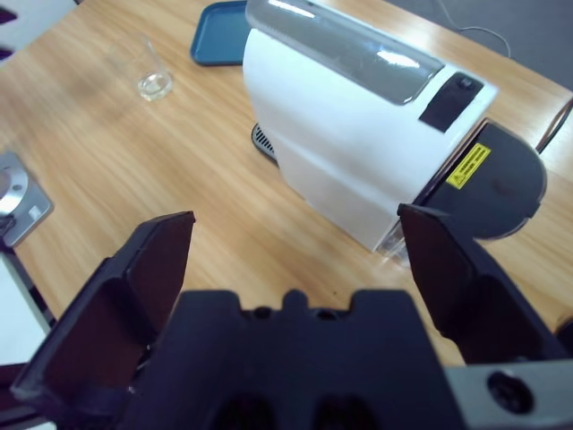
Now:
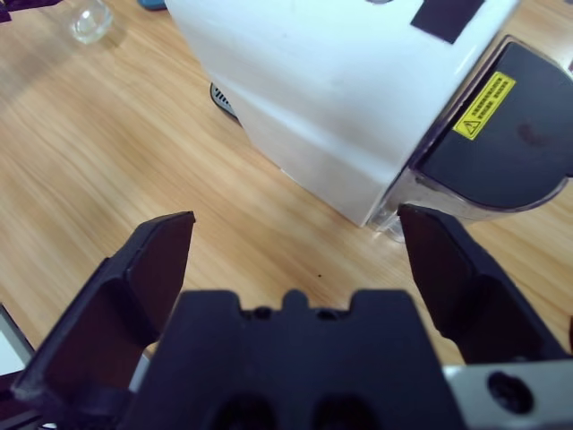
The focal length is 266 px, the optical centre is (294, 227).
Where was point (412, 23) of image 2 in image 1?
[419, 119]
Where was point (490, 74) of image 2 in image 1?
[472, 145]
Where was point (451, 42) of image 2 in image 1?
[443, 131]
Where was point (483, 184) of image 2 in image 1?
[467, 219]
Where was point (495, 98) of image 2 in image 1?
[476, 161]
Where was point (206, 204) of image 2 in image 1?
[241, 226]
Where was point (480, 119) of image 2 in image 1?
[465, 175]
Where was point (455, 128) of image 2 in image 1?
[447, 180]
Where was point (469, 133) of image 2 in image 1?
[457, 184]
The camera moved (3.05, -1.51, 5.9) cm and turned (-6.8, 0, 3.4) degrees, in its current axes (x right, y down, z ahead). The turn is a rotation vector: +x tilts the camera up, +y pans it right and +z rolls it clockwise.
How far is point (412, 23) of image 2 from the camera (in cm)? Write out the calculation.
Same point in image 1: (419, 119)
Lens distortion: small
With the camera's turn undone = (419, 119) rotated by (6.8, 0, -3.4) degrees = (419, 72)
Parallax in y = 72 − 23 = 49 px
Pixels from centre = 72 − 227 = -155 px
Depth = (focal length × move down − pixels from centre × move ahead) / parallax = (266 × (-1.51) − (-155) × 5.9) / 49 = (-401.66 − (-914.5)) / 49 = 512.84 / 49 = 10.5 cm
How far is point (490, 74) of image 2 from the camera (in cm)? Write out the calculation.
Same point in image 1: (472, 145)
Lens distortion: small
With the camera's turn undone = (472, 145) rotated by (6.8, 0, -3.4) degrees = (474, 98)
Parallax in y = 98 − 74 = 24 px
Pixels from centre = 98 − 227 = -129 px
Depth = (focal length × move down − pixels from centre × move ahead) / parallax = (266 × (-1.51) − (-129) × 5.9) / 24 = (-401.66 − (-761.1)) / 24 = 359.44 / 24 = 15.0 cm
